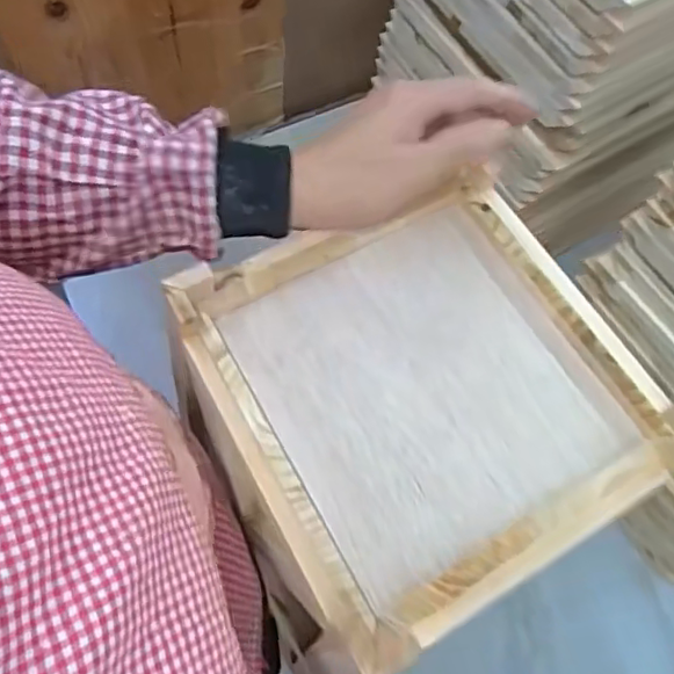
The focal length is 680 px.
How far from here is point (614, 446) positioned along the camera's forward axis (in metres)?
0.35

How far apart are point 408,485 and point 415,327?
82 millimetres

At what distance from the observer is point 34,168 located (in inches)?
12.40

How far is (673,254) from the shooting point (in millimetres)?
470

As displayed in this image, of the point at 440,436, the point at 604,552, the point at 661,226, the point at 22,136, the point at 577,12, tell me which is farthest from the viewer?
the point at 604,552

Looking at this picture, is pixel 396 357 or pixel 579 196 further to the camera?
pixel 579 196

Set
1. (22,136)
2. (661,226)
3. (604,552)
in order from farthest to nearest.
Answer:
(604,552)
(661,226)
(22,136)

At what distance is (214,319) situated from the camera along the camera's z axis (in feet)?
1.19

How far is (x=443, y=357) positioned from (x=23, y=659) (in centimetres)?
24.6

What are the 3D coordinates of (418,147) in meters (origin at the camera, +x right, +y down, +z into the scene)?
(0.044, -0.103, 0.364)

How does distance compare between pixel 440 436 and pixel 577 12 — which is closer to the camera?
pixel 440 436

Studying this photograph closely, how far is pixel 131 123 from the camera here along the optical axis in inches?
13.86

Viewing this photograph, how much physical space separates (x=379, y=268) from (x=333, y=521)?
138mm

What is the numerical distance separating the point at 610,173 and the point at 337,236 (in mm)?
427

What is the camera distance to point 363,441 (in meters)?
0.35

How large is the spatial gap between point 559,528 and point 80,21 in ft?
1.85

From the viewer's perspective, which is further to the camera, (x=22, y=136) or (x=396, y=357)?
(x=396, y=357)

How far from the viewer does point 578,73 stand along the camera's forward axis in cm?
45.4

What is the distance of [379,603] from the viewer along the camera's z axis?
319 millimetres

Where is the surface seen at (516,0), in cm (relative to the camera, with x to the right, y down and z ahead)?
(12.7, -23.9, 47.0)

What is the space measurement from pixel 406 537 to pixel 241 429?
0.09 m

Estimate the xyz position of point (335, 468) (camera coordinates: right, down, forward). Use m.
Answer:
(-0.002, 0.063, 0.346)

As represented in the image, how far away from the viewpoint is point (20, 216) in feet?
1.08
